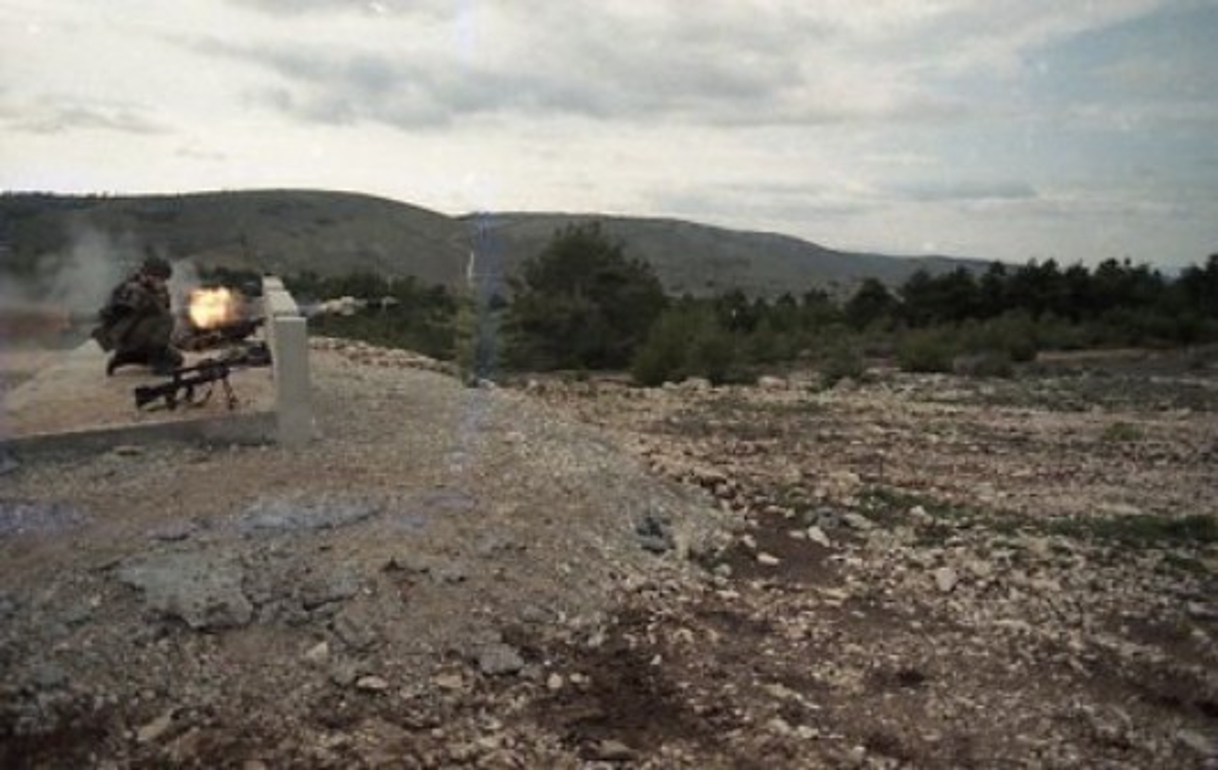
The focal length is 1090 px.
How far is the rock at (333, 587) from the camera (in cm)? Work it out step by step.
Opposite edges: (300, 596), (359, 579)
Actual size ≈ 36.7 cm
Size in pixels = √((359 − 300)² + (596 − 579)²) = 61 px
Distance = focal length × actual size ÷ size in pixels = 1090 × 36.7 ÷ 61 = 655.8 cm
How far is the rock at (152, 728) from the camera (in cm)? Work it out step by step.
Opposite edges: (135, 738), (174, 712)
Actual size ≈ 23.0 cm
Size in pixels = √((174 − 135)² + (738 − 712)²) = 47 px
Distance = focal length × actual size ÷ size in pixels = 1090 × 23.0 ÷ 47 = 533.4 cm
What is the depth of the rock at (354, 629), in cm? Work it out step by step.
Opposite edges: (337, 612), (369, 648)
Actual size ≈ 27.5 cm
Size in pixels = √((369 − 337)² + (648 − 612)²) = 48 px
Distance = focal length × actual size ÷ size in pixels = 1090 × 27.5 ÷ 48 = 624.5 cm
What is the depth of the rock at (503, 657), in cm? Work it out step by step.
Opposite edges: (477, 660), (524, 660)
Actual size ≈ 26.5 cm
Size in pixels = 524 − 477 = 47 px
Distance = focal length × actual size ÷ size in pixels = 1090 × 26.5 ÷ 47 = 614.6 cm
